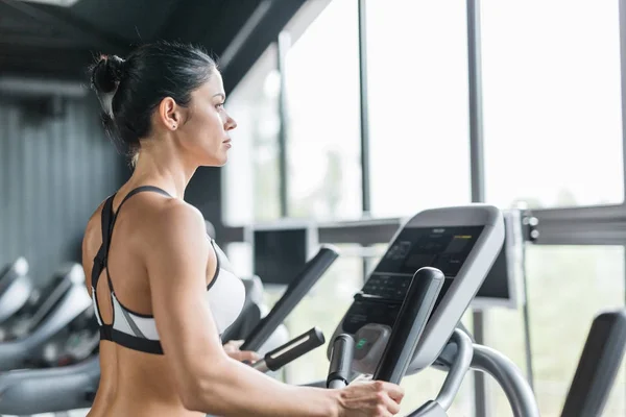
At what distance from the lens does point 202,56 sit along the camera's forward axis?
5.57 feet

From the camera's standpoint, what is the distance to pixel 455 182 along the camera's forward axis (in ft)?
10.3

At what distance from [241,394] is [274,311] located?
2.37 ft

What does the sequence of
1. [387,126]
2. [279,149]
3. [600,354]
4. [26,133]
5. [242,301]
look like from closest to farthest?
[600,354]
[242,301]
[387,126]
[279,149]
[26,133]

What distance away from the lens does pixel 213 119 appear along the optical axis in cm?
165

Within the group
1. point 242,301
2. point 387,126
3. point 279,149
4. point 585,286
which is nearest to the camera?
point 242,301

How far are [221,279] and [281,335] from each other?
4.88 feet

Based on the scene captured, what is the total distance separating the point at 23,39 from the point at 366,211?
3289 mm

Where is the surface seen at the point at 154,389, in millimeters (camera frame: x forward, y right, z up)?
(1533, -303, -347)

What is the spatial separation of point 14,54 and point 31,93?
1.01ft

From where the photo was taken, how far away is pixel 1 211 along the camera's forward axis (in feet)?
18.9

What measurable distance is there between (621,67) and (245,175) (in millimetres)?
3094

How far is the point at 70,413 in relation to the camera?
4.89 metres

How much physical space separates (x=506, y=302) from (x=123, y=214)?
38.7 inches

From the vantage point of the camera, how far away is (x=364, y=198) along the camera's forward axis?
3.63 m

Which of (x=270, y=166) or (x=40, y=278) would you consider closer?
(x=270, y=166)

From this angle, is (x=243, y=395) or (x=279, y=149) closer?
(x=243, y=395)

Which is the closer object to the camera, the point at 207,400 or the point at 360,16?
the point at 207,400

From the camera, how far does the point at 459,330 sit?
161cm

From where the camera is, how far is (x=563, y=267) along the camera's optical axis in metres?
2.59

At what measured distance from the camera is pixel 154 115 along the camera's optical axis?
1635 millimetres

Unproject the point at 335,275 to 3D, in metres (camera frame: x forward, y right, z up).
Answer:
(3.85, 0.11, -0.32)

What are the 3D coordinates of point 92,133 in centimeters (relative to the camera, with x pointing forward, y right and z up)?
(602, -166, 56)
